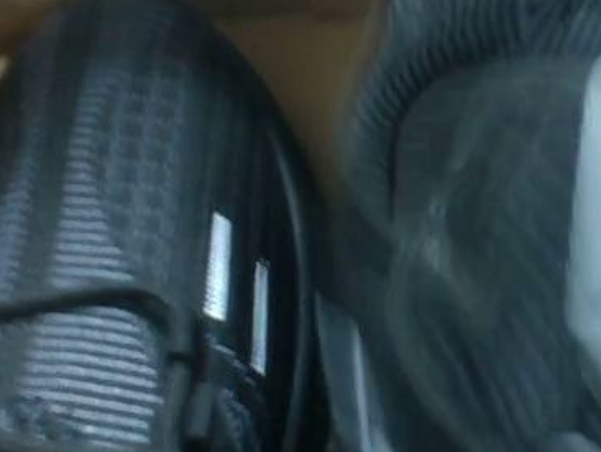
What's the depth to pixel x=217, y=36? around 24.3 centimeters
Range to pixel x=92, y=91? around 22.2 centimeters
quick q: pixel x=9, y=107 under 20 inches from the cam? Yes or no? yes
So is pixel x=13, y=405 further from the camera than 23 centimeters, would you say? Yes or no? no
